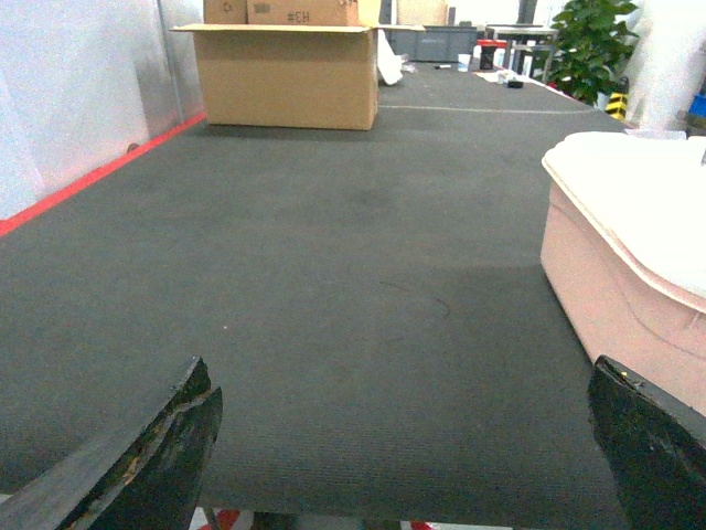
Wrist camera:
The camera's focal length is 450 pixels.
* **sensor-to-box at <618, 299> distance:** 350 mm.
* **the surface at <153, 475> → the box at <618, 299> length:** 363 mm.
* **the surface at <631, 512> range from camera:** 84 mm.
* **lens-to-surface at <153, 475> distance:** 73 mm.
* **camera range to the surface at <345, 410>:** 371 mm.
